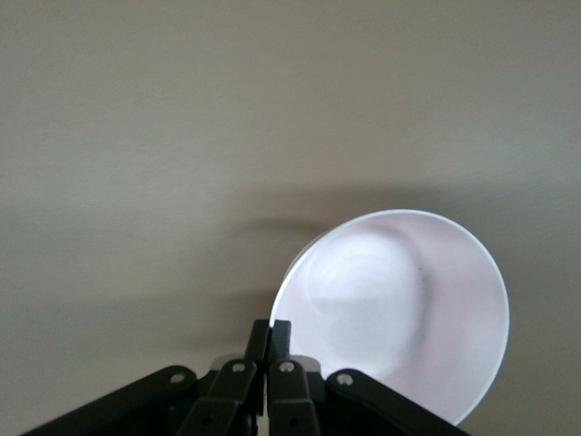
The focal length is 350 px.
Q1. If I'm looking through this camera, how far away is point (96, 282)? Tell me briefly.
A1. 24 centimeters, roughly.

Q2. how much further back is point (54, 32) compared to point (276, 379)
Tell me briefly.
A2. About 11 centimeters.

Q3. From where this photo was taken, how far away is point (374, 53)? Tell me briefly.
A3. The depth is 23 centimeters.

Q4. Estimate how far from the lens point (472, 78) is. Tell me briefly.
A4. The depth is 24 centimeters.

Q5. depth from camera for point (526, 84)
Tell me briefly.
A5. Roughly 24 centimeters from the viewpoint.

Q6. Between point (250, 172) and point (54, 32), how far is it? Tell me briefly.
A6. Roughly 15 centimeters in a straight line.

